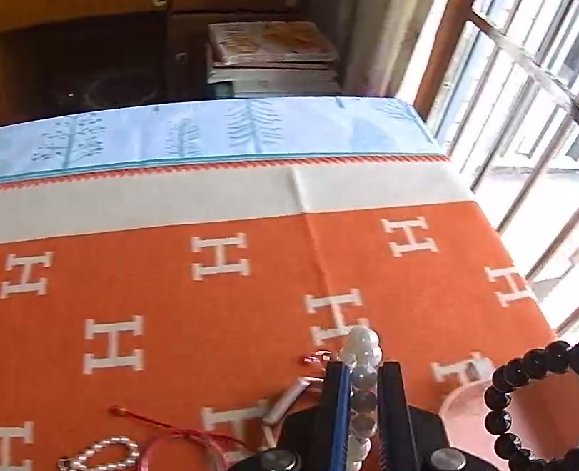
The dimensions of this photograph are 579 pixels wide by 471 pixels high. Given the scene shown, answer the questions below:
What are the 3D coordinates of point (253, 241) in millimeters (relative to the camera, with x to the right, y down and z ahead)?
(-31, 5, 375)

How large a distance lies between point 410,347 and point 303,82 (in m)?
0.67

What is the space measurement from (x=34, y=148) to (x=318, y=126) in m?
0.33

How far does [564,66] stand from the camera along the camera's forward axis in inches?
23.09

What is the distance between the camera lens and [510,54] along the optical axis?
685mm

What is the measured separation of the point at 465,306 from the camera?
0.35m

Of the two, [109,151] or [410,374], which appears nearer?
[410,374]

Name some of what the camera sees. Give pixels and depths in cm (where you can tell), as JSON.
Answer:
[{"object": "red string bracelet", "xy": [153, 422]}, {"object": "wooden desk", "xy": [91, 6], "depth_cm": 87.9}, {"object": "light blue cloth", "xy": [163, 138], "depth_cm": 45.7}, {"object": "white pearl bracelet", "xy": [364, 356]}]

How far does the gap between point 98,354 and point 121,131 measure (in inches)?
10.37

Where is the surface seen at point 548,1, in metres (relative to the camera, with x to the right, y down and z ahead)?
(0.444, -0.435, 0.607)

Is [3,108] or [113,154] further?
[3,108]

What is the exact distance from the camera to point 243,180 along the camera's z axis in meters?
0.42

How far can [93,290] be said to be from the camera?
1.072 feet

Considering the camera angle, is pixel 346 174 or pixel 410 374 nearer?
pixel 410 374

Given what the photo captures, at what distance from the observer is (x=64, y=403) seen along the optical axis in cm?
26.5

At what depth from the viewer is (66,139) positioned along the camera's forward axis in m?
0.44

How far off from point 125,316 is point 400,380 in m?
0.27

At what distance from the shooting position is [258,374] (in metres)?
0.30
